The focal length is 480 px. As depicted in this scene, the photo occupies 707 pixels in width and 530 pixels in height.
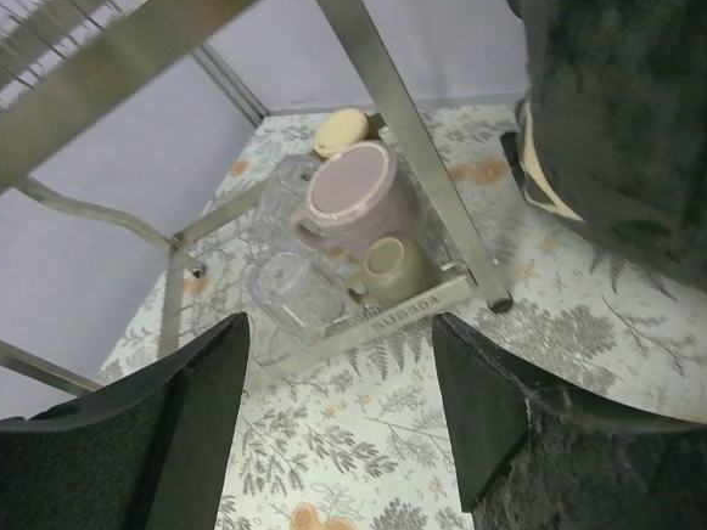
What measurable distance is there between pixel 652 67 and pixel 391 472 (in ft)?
1.17

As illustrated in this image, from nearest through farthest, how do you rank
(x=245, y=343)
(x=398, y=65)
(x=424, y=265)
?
1. (x=245, y=343)
2. (x=424, y=265)
3. (x=398, y=65)

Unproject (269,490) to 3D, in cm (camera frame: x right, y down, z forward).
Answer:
(-8.4, 22.5, 47.1)

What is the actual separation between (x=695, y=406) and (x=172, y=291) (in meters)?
0.56

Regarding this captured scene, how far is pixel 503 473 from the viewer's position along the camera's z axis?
0.288ft

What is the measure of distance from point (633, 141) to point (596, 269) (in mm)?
190

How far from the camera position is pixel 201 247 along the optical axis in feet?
2.51

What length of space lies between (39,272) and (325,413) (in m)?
0.49

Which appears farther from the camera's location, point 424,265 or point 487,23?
point 487,23

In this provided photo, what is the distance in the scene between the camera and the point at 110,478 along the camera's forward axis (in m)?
0.06

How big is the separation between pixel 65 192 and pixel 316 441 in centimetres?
53.2

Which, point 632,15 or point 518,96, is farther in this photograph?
point 518,96

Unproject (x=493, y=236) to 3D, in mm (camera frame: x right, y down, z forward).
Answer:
(146, -30, 500)

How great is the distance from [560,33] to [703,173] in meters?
0.12

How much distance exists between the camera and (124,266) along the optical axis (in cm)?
77.7

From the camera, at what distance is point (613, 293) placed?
0.41 m

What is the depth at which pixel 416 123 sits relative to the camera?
0.954ft

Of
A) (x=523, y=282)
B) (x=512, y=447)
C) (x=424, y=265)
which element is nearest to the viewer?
(x=512, y=447)

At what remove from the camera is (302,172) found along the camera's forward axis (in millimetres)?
532

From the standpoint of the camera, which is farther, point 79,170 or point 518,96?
point 79,170

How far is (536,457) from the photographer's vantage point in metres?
0.07

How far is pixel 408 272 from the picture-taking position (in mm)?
404

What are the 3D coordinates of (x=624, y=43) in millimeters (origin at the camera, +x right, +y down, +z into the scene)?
(142, -117, 250)
